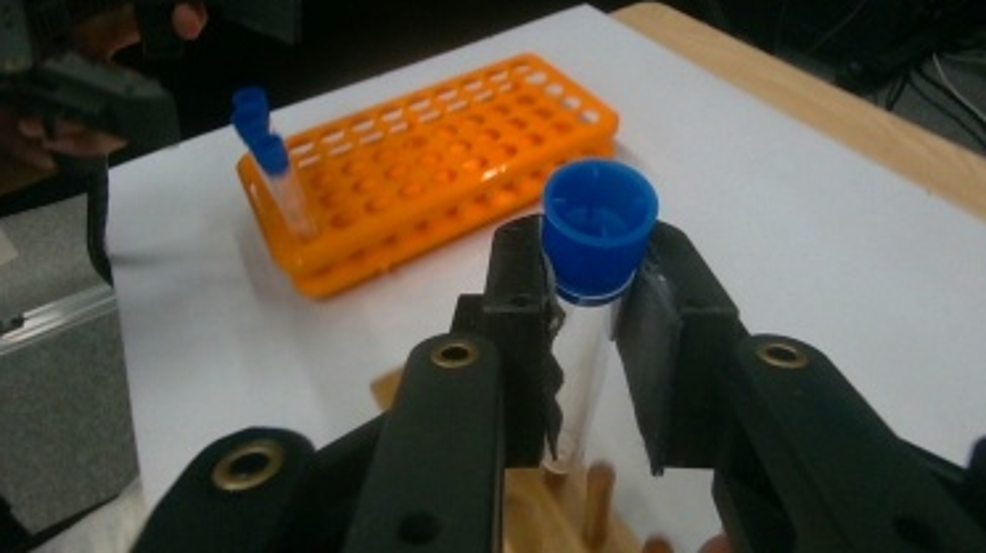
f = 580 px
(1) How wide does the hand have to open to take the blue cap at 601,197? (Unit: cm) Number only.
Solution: 1.4
